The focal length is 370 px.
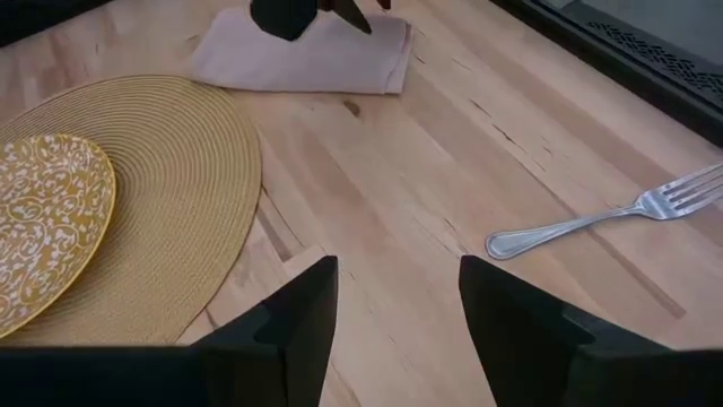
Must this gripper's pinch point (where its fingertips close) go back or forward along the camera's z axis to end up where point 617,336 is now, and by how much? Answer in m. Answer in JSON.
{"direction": "back", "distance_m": 0.049}

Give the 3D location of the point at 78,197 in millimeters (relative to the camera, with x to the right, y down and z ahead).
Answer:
(-273, -9, 347)

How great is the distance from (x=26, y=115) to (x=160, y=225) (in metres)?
0.267

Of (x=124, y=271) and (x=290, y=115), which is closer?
(x=124, y=271)

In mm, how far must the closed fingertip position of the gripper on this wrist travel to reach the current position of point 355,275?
185

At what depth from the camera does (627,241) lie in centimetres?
27.8

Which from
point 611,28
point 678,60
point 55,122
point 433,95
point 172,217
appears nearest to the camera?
point 172,217

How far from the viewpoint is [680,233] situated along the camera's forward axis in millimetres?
276

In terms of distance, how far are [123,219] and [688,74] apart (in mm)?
866

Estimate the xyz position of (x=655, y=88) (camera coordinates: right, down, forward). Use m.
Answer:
(0.265, -0.107, 0.329)

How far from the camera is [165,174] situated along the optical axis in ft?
1.182

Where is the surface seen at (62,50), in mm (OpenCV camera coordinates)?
(-404, -210, 488)

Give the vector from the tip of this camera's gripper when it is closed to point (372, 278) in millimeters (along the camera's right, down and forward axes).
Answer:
(-4, 38, 177)

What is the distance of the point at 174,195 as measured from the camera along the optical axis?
1.137 feet

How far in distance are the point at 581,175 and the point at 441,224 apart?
0.128 m

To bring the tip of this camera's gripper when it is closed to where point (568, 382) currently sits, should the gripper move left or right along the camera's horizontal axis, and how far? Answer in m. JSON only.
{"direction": "right", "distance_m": 0.023}

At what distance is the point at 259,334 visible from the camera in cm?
6.1

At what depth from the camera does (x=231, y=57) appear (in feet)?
1.449

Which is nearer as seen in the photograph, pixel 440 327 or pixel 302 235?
pixel 440 327

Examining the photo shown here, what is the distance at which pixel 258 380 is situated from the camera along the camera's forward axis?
47 mm

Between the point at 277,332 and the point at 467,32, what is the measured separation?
0.437 m

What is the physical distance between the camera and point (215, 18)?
487 mm

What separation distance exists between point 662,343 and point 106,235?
44.8 centimetres

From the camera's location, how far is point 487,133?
342 mm

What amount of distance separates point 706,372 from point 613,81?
406 mm

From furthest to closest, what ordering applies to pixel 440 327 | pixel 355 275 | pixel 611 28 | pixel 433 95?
pixel 611 28 > pixel 433 95 > pixel 355 275 > pixel 440 327

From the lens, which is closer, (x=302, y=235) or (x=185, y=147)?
(x=302, y=235)
